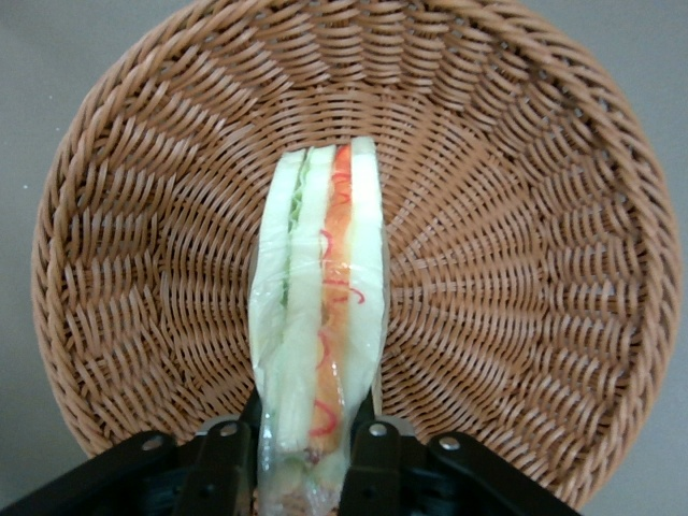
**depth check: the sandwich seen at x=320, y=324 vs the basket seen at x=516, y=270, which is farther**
The basket.

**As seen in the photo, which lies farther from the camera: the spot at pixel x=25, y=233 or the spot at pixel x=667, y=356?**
The spot at pixel x=25, y=233.

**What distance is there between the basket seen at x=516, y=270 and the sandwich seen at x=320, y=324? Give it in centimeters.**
Roughly 13 cm.

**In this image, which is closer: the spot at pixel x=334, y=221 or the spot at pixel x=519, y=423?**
The spot at pixel x=334, y=221.

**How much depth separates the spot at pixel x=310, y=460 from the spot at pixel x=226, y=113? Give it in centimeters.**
Roughly 8 cm.

